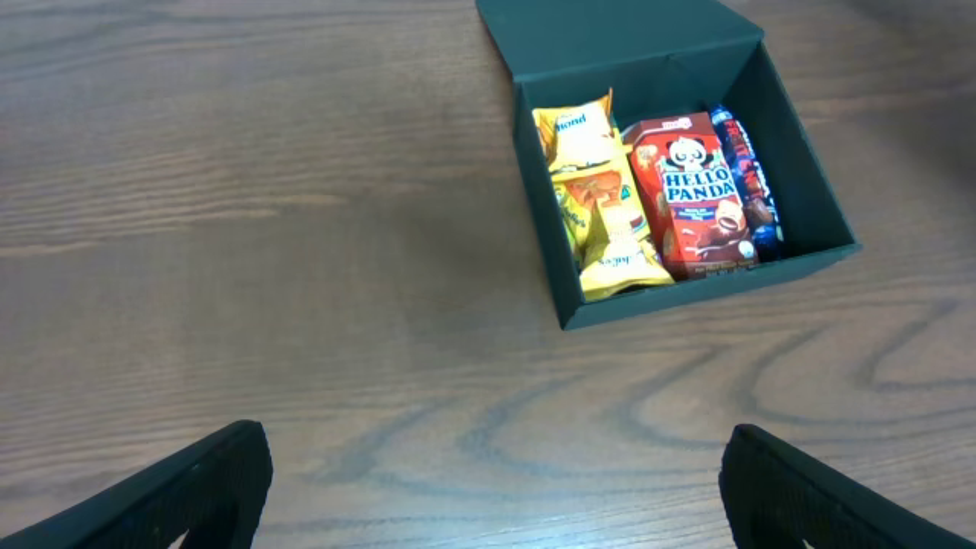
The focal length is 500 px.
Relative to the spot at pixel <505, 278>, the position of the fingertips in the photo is lower.
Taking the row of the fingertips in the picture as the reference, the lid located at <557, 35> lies above it.
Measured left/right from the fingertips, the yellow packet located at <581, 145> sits 6.8 cm to the right.
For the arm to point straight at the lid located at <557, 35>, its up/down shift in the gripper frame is 7.0 cm up.
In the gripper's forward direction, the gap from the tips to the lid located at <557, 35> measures 38.1 cm.
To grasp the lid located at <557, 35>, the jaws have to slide right.
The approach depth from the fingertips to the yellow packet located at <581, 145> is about 30.9 cm.
